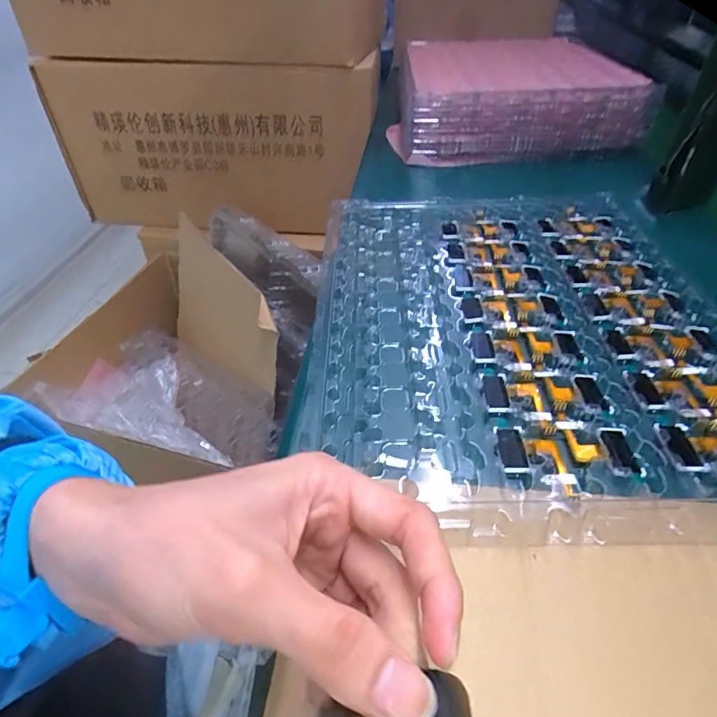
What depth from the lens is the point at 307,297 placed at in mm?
680

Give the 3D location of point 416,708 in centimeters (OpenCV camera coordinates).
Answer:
(1.7, 9.9, 13.4)

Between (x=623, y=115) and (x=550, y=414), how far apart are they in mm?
519

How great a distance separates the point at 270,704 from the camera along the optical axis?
0.635 feet

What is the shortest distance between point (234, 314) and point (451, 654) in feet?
2.17

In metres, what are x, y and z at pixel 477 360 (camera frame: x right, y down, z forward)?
(0.084, 0.002, 0.332)

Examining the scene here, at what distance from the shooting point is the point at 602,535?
9.28 inches

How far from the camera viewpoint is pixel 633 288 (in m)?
0.39

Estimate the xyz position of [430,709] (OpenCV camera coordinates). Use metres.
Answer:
(0.020, 0.100, 0.135)

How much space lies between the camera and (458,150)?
24.24 inches

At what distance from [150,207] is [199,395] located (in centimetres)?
42.5

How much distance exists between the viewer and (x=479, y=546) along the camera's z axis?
0.767 feet

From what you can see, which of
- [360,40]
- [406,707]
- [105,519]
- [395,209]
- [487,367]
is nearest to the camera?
[406,707]

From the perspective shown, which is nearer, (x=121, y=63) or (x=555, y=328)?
(x=555, y=328)

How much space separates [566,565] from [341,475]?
0.436ft

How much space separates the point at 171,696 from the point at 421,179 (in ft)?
1.89

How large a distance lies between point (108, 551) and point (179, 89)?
0.77 meters

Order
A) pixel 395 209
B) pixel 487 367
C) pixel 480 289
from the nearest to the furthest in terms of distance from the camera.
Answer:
pixel 487 367
pixel 480 289
pixel 395 209

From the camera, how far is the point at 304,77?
70.6 centimetres

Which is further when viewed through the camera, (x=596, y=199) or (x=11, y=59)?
(x=11, y=59)

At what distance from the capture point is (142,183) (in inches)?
32.45

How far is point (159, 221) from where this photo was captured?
0.86 meters

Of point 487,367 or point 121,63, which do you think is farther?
point 121,63
